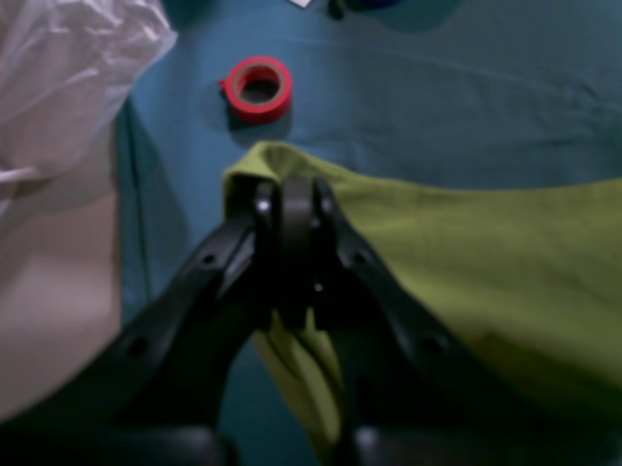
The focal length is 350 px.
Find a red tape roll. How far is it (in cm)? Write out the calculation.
Pixel: (258, 70)
Edge pixels: (245, 60), (275, 120)
Span in the image = sqrt((275 - 245)^2 + (120 - 60)^2) = 67 px
True span ≈ 5.1 cm
Depth = focal length * true span / span in the image = 350 * 5.1 / 67 = 26.6 cm
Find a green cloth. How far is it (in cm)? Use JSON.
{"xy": [552, 270], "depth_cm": 19.4}
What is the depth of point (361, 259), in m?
0.086
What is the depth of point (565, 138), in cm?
24.4
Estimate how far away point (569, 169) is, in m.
0.238
